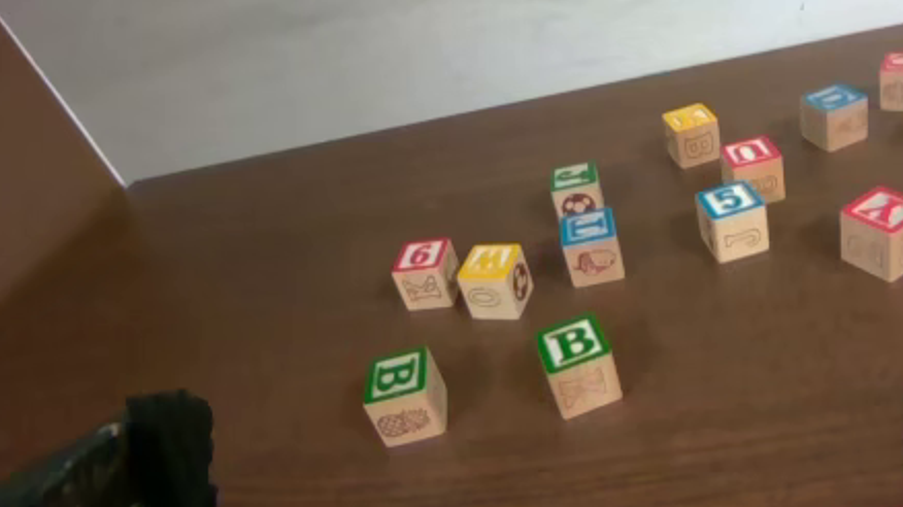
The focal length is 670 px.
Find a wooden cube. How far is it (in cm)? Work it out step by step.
Pixel: (883, 217)
Edges: (886, 188), (886, 279)
Size in the image = 279 − 188 = 91 px
Real size ≈ 4.6 cm
Distance = focal length × real size / size in the image = 670 × 4.6 / 91 = 33.9 cm
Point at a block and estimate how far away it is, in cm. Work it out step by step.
Pixel: (582, 376)
Edges: (564, 322), (595, 407)
Size in the image = √((595 − 564)² + (407 − 322)²) = 90 px
Real size ≈ 4.1 cm
Distance = focal length × real size / size in the image = 670 × 4.1 / 90 = 30.5 cm
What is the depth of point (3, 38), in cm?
62.7
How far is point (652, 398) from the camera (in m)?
0.304
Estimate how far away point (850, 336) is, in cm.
30.7
